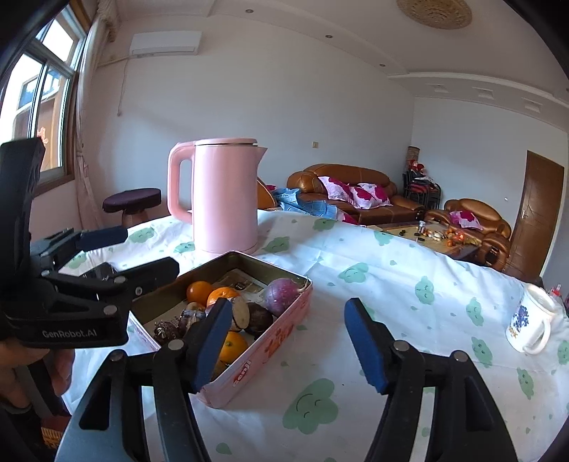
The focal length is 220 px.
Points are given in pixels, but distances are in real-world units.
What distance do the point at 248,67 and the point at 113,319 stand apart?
9.519 ft

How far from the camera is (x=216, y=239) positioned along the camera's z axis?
1.313 ft

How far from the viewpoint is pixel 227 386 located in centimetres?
15.3

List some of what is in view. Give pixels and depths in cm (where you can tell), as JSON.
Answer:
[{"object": "white mug", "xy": [530, 325]}, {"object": "tablecloth", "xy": [391, 284], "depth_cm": 36.7}, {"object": "tray", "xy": [270, 344], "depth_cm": 21.1}]

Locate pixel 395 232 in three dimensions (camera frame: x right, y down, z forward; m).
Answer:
(0.908, -0.102, 1.674)

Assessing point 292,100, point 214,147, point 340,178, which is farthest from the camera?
point 340,178

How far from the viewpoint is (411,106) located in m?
3.427

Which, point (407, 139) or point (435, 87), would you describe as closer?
point (435, 87)

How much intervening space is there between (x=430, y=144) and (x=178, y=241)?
15.674 feet

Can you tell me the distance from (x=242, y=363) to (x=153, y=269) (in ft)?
0.367

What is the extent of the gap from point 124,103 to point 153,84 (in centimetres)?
37.8

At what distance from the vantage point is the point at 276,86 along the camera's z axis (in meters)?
2.220

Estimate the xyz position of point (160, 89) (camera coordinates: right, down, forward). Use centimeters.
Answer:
(-136.3, -167.9, 161.0)

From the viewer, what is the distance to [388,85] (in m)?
2.970

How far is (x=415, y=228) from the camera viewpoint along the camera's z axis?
186.1 centimetres

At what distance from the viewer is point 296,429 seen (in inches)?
5.57

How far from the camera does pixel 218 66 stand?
1.796 meters

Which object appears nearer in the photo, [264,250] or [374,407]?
[374,407]
